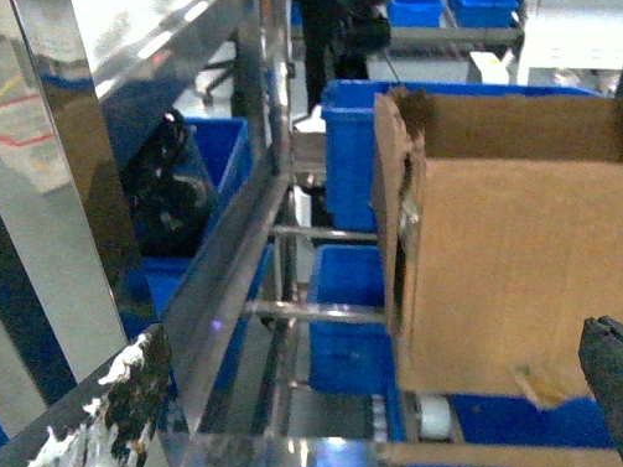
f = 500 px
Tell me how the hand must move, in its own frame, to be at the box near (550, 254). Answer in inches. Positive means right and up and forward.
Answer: (5, -4, 8)
